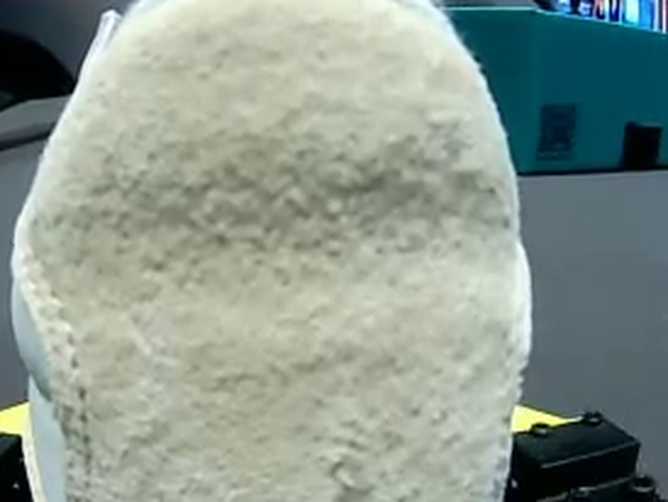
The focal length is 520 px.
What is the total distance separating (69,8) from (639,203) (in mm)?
2580

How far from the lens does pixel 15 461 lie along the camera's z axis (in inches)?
2.77

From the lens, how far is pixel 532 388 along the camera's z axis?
0.176m

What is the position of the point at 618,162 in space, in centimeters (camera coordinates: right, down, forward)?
(28.0, -8.0, 44.5)

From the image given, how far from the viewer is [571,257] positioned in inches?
10.93

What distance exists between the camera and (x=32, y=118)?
66.1 centimetres

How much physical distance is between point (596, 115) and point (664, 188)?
0.094 m

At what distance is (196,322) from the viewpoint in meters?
0.050

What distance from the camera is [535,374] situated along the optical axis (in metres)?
0.183

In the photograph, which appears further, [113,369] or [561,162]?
[561,162]

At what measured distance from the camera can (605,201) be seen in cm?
36.8

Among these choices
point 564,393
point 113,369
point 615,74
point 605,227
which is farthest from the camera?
point 615,74

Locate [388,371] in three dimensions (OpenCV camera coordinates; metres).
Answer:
(0.006, 0.013, 0.054)

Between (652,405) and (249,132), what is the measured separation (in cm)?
18.5

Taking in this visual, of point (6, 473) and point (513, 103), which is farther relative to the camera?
point (513, 103)

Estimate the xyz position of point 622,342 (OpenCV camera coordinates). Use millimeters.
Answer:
(128, 41, 199)

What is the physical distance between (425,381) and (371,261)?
1.5 centimetres

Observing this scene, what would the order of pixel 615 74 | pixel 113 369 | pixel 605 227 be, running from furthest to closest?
pixel 615 74 → pixel 605 227 → pixel 113 369

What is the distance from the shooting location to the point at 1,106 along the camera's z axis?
2.008 meters

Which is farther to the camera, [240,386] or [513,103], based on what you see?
[513,103]

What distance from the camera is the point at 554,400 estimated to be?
6.66 inches

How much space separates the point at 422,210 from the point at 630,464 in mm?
62
